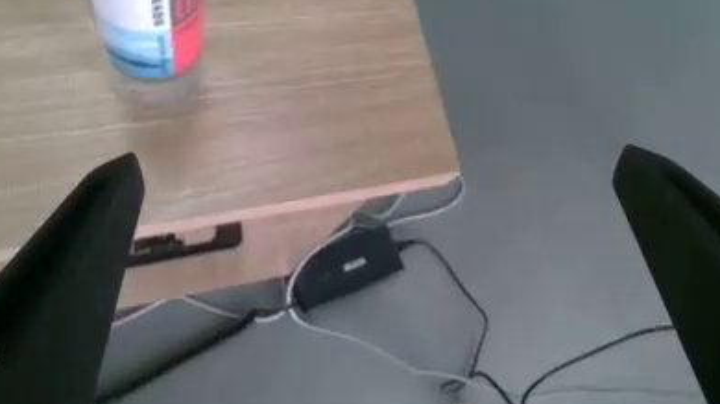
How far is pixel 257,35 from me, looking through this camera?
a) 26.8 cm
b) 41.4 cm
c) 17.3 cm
b

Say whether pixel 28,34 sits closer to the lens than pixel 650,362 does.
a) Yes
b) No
a

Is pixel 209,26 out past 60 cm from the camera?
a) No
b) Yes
a

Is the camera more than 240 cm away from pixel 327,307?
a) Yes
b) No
b

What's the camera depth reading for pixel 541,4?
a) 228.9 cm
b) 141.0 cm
b

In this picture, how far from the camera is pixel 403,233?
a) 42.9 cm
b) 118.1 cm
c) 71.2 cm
b

